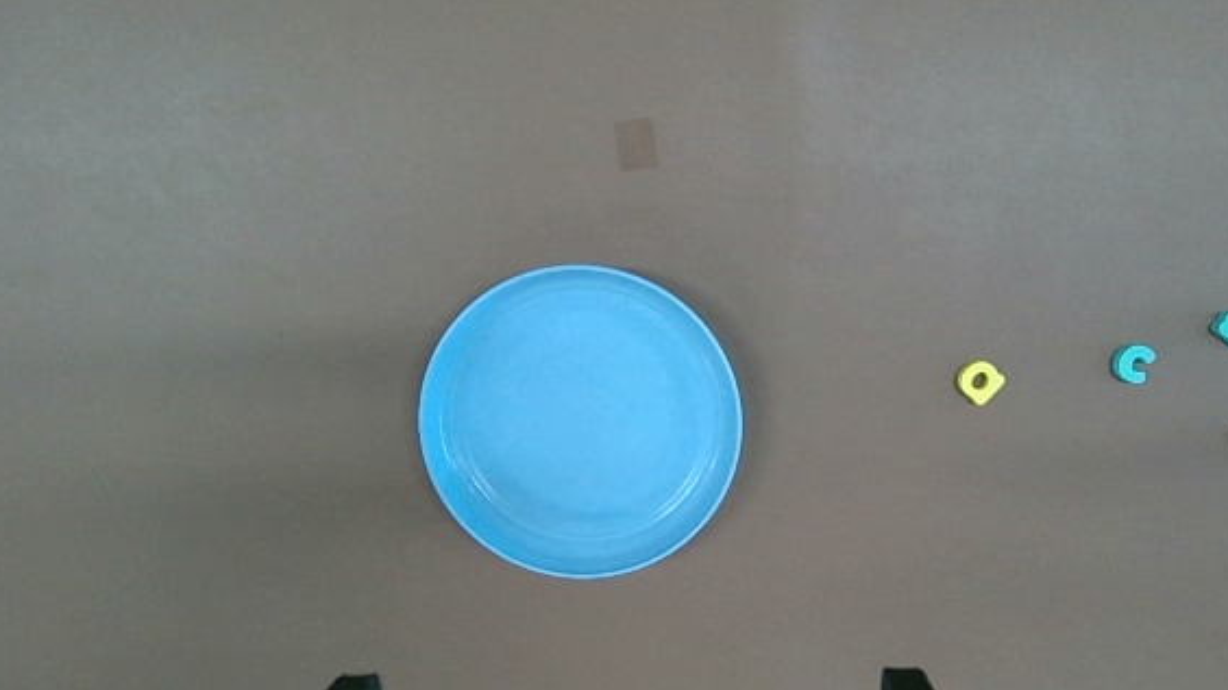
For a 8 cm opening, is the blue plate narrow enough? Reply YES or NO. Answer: NO
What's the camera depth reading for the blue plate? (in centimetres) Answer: 53.5
